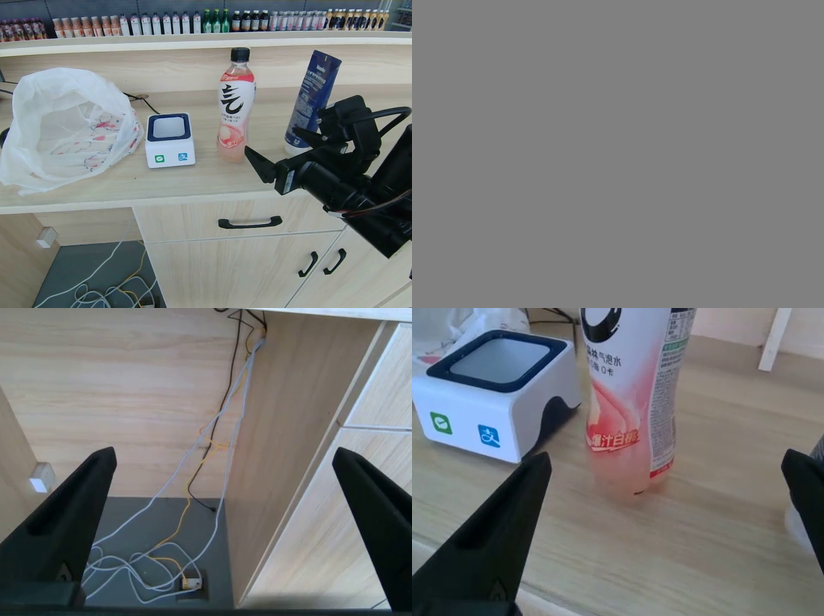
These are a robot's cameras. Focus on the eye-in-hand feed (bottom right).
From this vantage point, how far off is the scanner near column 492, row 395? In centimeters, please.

Maybe 21.8 cm.

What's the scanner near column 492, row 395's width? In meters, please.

0.140 m or so.

